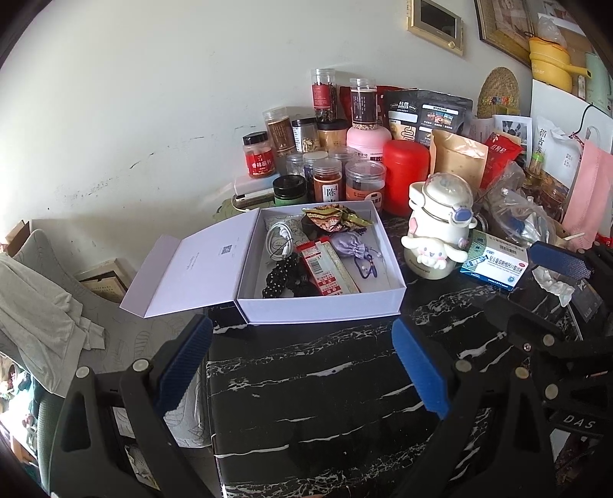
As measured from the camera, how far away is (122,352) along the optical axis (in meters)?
0.543

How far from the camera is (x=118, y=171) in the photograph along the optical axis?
0.491m

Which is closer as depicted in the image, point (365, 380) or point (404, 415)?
point (404, 415)

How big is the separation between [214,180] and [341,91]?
40.5 centimetres

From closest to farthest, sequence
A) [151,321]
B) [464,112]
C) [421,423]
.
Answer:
[421,423], [464,112], [151,321]

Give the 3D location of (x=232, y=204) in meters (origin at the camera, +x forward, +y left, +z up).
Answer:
(0.605, 0.188, 0.113)

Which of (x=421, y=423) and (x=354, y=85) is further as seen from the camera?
(x=354, y=85)

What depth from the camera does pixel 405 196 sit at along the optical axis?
0.459 m

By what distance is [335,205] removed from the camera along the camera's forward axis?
0.392 metres

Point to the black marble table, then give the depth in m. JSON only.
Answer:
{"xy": [326, 383], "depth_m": 0.257}

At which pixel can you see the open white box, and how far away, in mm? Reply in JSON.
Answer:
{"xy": [322, 306], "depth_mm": 301}

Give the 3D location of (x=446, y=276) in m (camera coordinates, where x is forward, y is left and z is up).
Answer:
(0.339, -0.241, -0.049)

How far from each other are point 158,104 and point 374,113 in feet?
1.715

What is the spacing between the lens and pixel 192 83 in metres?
0.422

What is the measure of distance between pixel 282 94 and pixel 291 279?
448 mm

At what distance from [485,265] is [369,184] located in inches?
10.64

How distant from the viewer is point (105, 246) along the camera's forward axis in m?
0.611

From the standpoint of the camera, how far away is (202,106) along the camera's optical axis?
46.7 centimetres

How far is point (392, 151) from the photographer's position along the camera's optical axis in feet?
1.396
